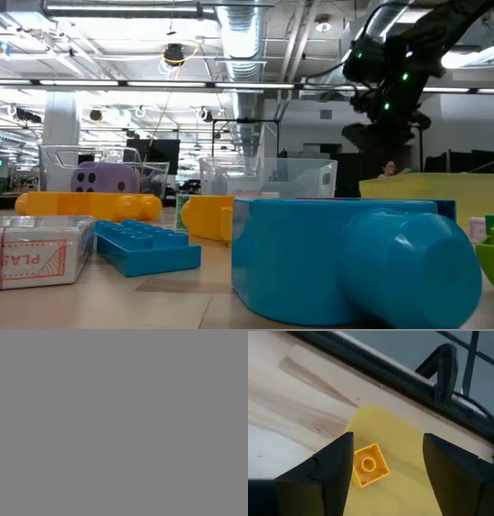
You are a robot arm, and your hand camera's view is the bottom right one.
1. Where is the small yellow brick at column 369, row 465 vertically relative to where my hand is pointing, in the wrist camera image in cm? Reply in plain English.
Target offset 6.5 cm down.
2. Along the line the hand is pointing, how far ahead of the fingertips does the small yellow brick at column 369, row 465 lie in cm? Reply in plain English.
Around 6.5 cm forward.
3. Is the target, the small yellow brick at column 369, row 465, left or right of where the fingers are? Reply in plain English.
That's left.
